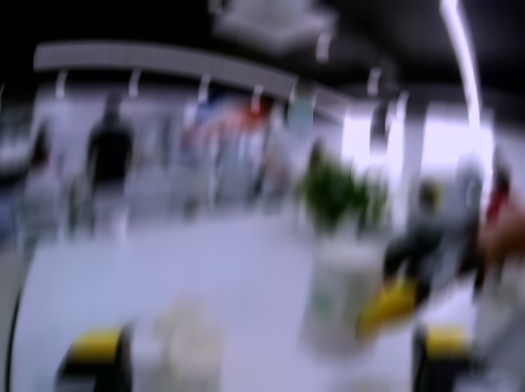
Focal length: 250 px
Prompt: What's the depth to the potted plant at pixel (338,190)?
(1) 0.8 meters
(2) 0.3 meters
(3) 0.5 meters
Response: (1)

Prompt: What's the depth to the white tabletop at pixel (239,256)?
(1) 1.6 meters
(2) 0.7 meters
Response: (2)

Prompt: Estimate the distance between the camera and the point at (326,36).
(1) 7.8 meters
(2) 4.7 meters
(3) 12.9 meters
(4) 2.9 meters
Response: (4)

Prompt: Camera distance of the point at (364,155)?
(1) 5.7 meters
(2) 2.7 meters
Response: (1)

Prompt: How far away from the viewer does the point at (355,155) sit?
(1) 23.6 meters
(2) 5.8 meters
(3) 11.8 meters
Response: (2)

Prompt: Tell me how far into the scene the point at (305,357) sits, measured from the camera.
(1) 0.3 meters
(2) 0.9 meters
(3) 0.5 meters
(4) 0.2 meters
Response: (1)

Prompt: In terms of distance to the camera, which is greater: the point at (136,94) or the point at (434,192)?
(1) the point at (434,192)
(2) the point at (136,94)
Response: (2)

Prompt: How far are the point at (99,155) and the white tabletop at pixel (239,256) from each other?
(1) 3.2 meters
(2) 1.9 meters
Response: (2)

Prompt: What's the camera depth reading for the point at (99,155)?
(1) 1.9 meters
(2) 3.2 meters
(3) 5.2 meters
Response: (1)

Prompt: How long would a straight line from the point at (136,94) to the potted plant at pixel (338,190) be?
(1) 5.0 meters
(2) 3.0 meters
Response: (1)

